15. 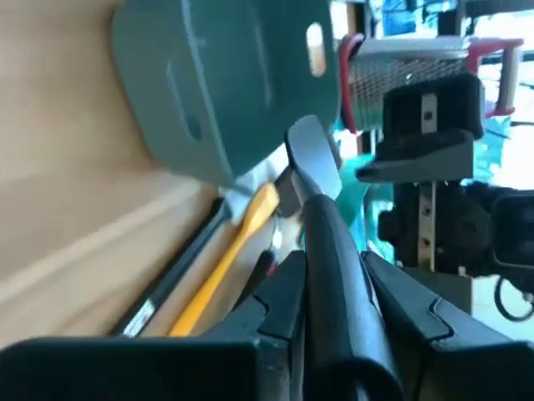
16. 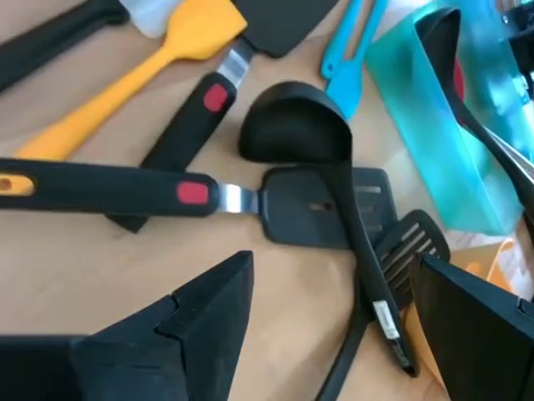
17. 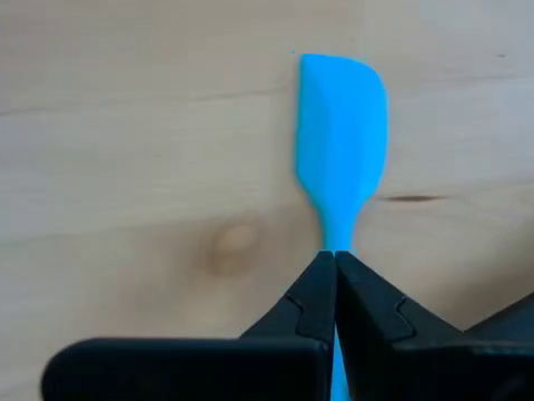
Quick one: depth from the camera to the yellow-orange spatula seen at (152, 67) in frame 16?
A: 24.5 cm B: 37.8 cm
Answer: A
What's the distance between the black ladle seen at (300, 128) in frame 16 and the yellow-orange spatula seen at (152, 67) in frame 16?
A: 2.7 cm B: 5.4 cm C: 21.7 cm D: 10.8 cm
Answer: D
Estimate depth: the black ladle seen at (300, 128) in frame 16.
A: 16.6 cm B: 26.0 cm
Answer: B
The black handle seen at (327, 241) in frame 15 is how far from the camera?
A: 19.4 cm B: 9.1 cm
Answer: B
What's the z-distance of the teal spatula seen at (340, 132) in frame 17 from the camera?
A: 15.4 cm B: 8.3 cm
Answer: A
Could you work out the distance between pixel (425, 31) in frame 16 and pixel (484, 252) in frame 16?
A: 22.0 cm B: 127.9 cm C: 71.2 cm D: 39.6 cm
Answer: A
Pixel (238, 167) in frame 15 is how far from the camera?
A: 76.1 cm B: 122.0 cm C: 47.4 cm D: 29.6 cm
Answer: D
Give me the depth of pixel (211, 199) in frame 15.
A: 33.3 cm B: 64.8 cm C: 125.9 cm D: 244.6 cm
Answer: A
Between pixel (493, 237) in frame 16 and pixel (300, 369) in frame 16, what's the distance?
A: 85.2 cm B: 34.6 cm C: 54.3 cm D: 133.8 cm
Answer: B
